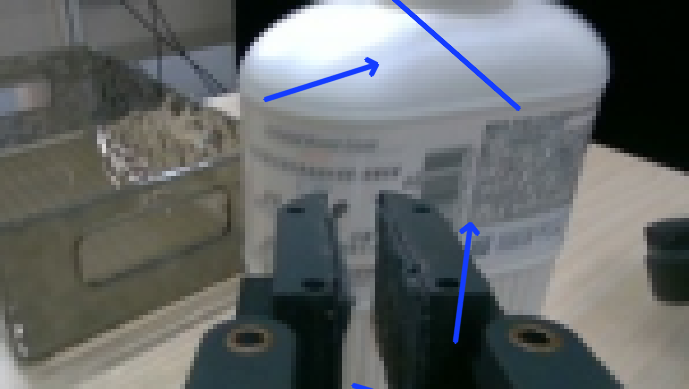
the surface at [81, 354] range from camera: 289 mm
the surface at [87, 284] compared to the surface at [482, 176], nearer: the surface at [482, 176]
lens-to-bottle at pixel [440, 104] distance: 137 mm
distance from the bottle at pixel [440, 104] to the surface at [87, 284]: 214 mm
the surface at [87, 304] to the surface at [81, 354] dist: 26 mm
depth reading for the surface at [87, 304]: 285 mm
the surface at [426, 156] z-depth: 141 mm
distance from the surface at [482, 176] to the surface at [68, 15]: 1613 mm
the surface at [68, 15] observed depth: 1507 mm
